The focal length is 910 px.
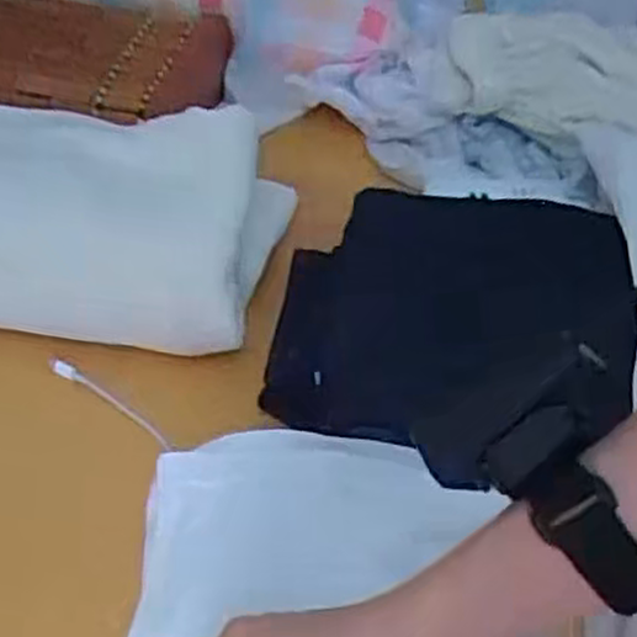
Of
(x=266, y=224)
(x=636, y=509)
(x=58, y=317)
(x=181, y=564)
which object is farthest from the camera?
(x=266, y=224)

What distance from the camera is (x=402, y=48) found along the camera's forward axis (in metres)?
0.794

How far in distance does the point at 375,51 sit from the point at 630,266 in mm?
307

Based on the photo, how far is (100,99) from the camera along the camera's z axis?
70.7 cm

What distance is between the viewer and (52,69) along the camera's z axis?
70.5cm

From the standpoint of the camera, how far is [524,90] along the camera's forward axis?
2.382ft

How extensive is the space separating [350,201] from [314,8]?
174mm

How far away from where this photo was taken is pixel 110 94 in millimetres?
707

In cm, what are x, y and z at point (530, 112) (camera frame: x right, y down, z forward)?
(16.1, -15.7, 72.3)

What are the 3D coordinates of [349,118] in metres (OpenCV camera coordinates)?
(0.024, -0.161, 0.752)

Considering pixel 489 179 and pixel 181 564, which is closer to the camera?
pixel 181 564

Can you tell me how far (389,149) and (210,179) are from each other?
0.174 meters

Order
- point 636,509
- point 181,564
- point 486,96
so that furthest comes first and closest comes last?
1. point 486,96
2. point 181,564
3. point 636,509

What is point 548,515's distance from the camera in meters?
0.316

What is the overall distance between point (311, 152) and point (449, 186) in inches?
4.32

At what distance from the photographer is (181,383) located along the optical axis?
0.598 m

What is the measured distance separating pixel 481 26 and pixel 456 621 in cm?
56.7

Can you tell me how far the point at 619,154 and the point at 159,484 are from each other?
1.425 feet

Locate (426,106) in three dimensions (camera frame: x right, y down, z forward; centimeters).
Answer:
(8.4, -16.6, 73.8)

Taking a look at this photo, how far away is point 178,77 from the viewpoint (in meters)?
0.716

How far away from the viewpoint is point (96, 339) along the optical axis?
1.964ft

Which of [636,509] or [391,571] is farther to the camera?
[391,571]

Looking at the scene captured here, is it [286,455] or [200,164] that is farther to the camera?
[200,164]
